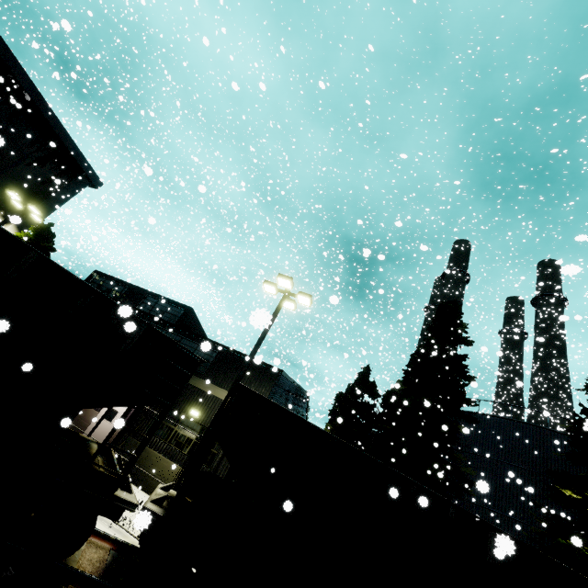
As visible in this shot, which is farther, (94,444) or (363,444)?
(363,444)

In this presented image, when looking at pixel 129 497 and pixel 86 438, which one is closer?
pixel 129 497

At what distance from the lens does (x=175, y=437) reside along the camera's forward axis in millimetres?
15000

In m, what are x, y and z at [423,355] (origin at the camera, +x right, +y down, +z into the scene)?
(9.60, 4.55, 21.88)

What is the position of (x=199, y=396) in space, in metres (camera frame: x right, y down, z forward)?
(-5.12, 5.57, 15.98)

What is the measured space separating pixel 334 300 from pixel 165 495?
5.95 meters

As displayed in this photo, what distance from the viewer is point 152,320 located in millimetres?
19109

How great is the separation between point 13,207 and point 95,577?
81.6ft

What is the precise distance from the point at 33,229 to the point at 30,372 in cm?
1922

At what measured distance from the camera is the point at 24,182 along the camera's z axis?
68.1ft

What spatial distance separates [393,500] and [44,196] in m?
28.7

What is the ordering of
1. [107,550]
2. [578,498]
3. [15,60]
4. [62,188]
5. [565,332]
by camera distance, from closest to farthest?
[107,550] < [565,332] < [578,498] < [15,60] < [62,188]

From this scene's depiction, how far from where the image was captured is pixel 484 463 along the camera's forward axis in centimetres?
2055

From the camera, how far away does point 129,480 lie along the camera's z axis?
602 centimetres

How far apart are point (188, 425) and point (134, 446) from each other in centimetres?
272

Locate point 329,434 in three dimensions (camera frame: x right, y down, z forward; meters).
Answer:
(0.87, 3.43, 7.20)

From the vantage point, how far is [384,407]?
22.6m

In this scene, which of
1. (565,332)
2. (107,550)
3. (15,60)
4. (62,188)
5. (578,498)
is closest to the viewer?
(107,550)

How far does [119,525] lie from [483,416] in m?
24.1

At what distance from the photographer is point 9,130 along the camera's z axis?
757 inches

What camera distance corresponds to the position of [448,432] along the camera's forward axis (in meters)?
20.3

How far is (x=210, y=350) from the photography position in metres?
17.7
